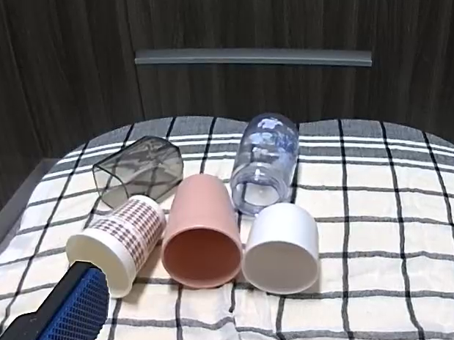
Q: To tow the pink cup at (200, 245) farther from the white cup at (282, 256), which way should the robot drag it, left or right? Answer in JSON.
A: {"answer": "left"}
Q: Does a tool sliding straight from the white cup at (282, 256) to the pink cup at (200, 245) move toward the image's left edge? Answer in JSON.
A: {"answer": "yes"}
